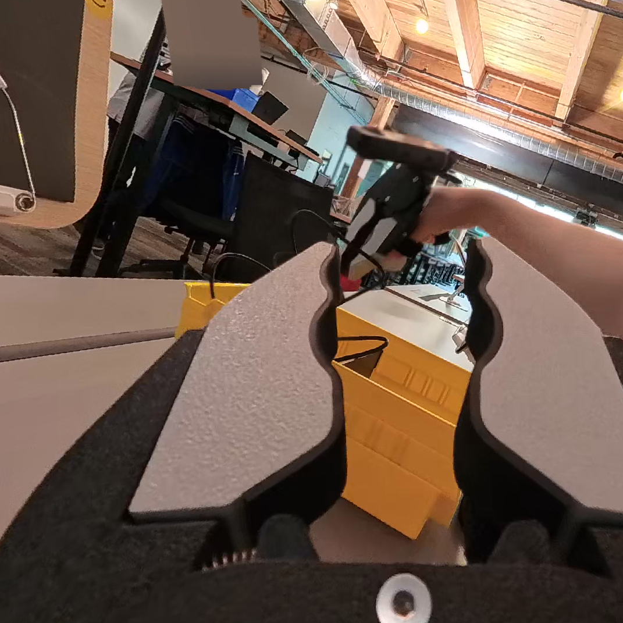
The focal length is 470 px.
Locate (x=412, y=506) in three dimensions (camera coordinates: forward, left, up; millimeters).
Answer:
(370, -84, -151)

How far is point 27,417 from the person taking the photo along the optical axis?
0.378 meters

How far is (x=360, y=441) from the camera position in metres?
0.385

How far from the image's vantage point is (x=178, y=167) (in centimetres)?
305.8

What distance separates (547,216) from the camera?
1.536ft

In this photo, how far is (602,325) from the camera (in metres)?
0.405

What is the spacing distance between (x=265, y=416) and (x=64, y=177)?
0.365 meters

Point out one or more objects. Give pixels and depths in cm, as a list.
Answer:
- yellow bin (395, 413): 36.7 cm

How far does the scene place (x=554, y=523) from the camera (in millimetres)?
60

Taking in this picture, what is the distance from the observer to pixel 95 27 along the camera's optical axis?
1.297 ft

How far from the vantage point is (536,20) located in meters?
4.108

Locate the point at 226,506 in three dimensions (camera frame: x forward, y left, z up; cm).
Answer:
(6.8, 1.0, -2.5)
